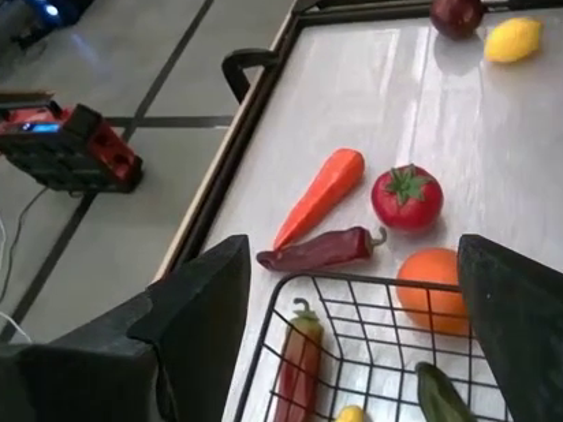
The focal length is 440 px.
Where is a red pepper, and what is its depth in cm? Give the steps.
Pixel: (340, 246)
Endpoints: (260, 262), (385, 238)
Apparent span = √((385 − 260)² + (262 − 238)²) = 127 px
Real span ≈ 13.5 cm
Distance from the camera = focal length × real span ÷ apparent span = 440 × 13.5 ÷ 127 = 46.8 cm
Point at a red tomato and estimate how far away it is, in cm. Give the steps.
Pixel: (407, 191)
Endpoints: (372, 190), (441, 205)
Apparent span = √((441 − 372)² + (205 − 190)²) = 71 px
Real span ≈ 6.9 cm
Distance from the camera = focal length × real span ÷ apparent span = 440 × 6.9 ÷ 71 = 42.8 cm
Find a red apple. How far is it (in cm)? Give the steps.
Pixel: (455, 7)
Endpoints: (434, 0), (479, 23)
Apparent span = √((479 − 434)² + (23 − 0)²) = 51 px
Real span ≈ 6.8 cm
Distance from the camera = focal length × real span ÷ apparent span = 440 × 6.8 ÷ 51 = 58.7 cm
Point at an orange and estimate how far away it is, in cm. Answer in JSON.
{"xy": [428, 265], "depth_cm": 36.9}
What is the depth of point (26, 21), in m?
3.09
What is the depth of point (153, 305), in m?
0.07
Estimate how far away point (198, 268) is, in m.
0.09
